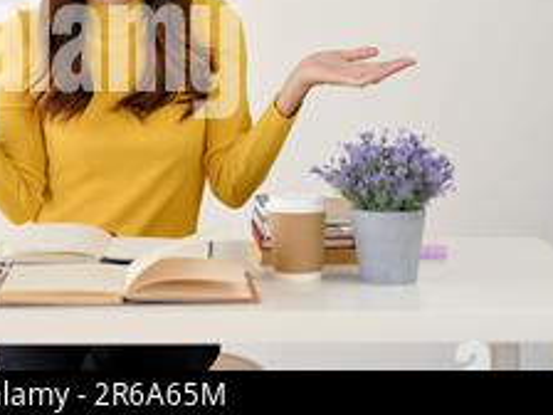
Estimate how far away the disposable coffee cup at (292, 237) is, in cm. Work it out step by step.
Opposite edges: (296, 196), (296, 278)
Actual size ≈ 10.4 cm
Size in the image = 278 − 196 = 82 px
Focal length ≈ 1550 px
Depth = focal length × actual size ÷ size in the image = 1550 × 10.4 ÷ 82 = 196.6 cm
